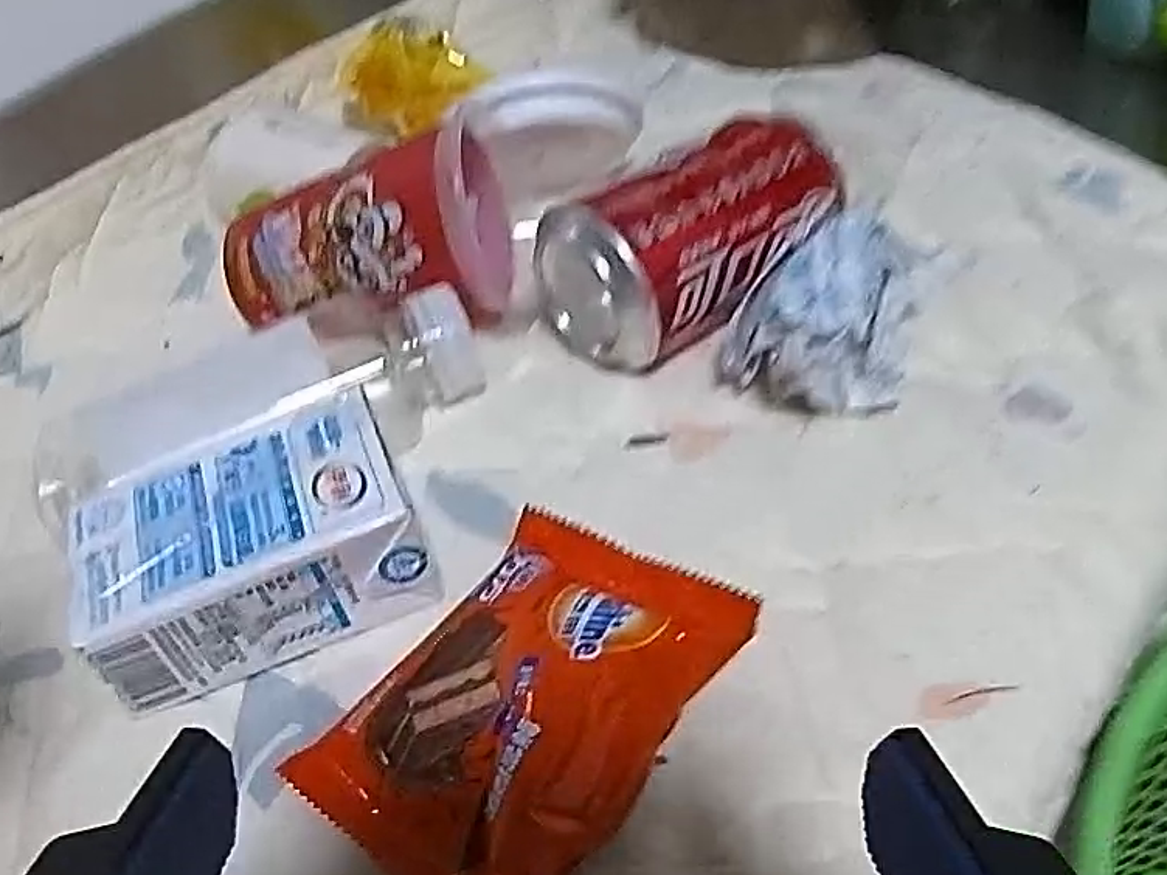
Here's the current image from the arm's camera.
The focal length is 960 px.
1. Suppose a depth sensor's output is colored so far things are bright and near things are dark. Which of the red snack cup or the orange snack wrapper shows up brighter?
The red snack cup.
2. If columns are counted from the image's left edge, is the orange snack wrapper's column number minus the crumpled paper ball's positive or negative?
Negative.
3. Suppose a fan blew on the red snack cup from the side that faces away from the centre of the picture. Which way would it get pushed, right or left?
Right.
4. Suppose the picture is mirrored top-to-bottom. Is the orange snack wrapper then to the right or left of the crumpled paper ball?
Left.
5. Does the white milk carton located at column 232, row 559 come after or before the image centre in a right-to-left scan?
After.
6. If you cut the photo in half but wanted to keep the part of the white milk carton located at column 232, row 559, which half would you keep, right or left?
Left.
